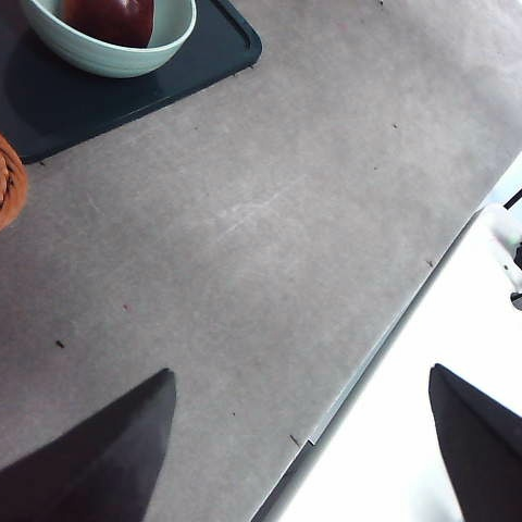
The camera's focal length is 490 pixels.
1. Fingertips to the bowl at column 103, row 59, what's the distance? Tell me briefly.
11.7in from the fingertips.
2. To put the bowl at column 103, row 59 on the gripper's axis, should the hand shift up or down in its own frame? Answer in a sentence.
You'd move up.
